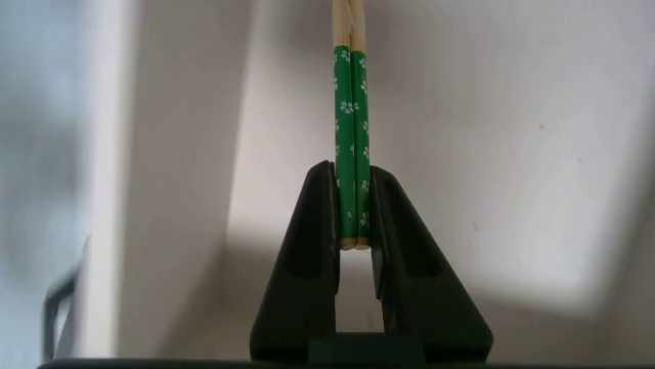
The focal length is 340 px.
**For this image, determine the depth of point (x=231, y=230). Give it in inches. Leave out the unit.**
11.1

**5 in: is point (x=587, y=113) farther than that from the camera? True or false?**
True

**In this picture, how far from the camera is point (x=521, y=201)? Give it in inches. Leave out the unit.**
9.8

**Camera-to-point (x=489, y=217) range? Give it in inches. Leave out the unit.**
10.1

